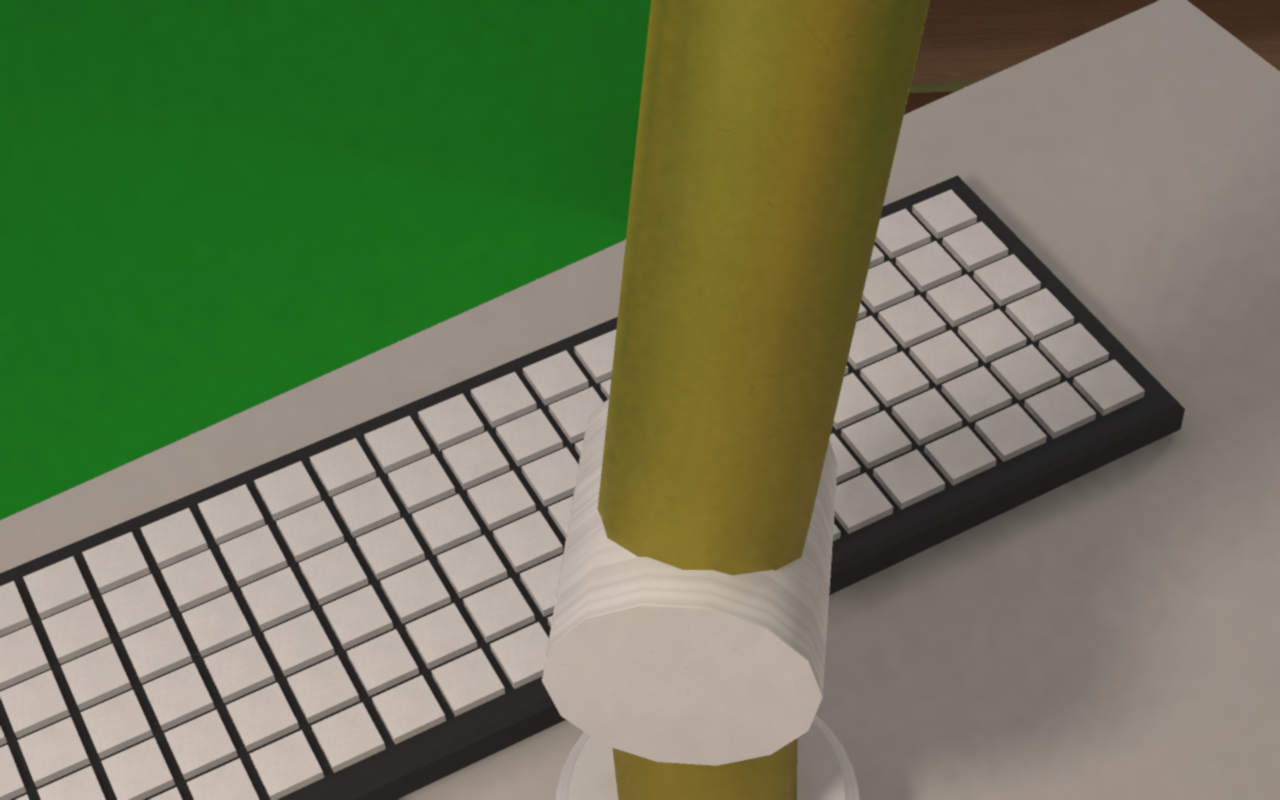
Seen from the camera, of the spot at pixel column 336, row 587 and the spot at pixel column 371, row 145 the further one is the spot at pixel column 371, row 145.
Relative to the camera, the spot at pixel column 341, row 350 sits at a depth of 179.8 centimetres.
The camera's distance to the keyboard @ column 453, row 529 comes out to 65.6 centimetres.
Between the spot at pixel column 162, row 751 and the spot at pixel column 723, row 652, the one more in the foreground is the spot at pixel column 723, row 652.
